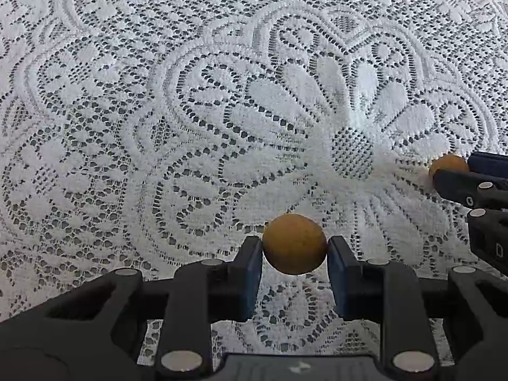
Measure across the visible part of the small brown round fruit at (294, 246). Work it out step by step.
True size: about 2.4 cm
Edge pixels: (294, 214), (294, 274)
Size in the image = 274 - 214 = 60 px
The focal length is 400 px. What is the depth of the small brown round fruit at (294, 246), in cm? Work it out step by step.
Distance from the camera = focal length * true size / size in the image = 400 * 2.4 / 60 = 16.0 cm
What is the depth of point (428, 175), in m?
0.235
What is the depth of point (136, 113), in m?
0.214
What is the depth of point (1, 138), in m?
0.187
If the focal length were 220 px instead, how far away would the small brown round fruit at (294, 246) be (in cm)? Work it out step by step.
Distance from the camera = focal length * true size / size in the image = 220 * 2.4 / 60 = 8.8 cm
